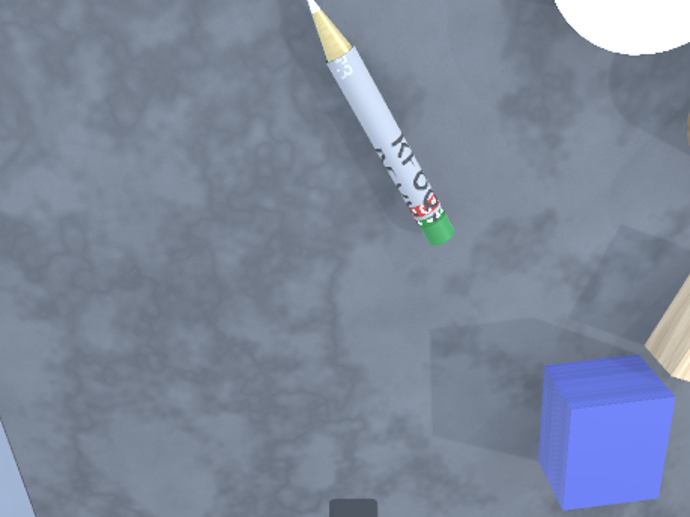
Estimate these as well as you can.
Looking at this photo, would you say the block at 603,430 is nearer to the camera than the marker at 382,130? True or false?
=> false
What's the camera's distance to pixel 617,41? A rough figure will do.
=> ~31 centimetres
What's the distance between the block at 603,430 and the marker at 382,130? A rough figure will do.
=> ~20 centimetres
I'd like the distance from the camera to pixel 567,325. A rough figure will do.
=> ~40 centimetres
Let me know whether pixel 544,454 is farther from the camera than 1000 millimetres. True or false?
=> false
